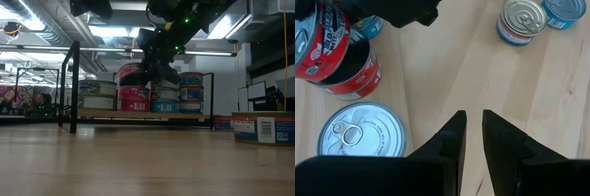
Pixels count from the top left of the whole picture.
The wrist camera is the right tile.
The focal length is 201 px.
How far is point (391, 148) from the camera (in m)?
0.21
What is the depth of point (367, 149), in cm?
20.7
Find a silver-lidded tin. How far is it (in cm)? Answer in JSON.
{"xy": [363, 137], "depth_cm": 21.1}
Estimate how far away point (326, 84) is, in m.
0.22
